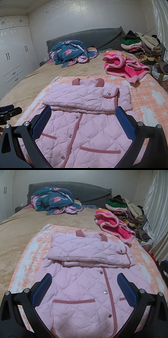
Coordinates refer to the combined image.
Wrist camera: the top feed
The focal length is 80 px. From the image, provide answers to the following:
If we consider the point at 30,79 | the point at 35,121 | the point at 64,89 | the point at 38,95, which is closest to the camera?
the point at 35,121

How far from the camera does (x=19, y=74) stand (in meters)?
1.799

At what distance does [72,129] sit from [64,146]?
0.275ft

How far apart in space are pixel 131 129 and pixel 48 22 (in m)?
2.927

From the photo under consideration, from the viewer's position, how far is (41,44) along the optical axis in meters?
2.222

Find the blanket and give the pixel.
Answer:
[155, 103]

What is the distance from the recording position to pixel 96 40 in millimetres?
1771

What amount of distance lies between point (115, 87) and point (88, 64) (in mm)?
763

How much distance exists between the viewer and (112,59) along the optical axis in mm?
769

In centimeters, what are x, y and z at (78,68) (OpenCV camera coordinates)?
(-7.1, -19.8, 101.4)

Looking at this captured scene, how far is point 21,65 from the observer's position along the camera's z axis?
1861 millimetres

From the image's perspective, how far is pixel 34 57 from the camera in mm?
2416

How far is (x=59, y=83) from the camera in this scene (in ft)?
2.407

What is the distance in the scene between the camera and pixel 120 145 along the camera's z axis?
0.192 m

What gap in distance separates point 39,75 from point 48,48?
1.343 metres

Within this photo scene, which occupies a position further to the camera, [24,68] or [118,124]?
[24,68]

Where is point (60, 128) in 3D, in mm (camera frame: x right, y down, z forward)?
(-104, 196, 298)

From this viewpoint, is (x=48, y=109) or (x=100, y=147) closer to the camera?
(x=48, y=109)

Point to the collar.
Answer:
(76, 82)

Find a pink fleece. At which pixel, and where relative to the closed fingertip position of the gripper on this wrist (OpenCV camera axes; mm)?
(124, 67), offset (383, -197, 545)
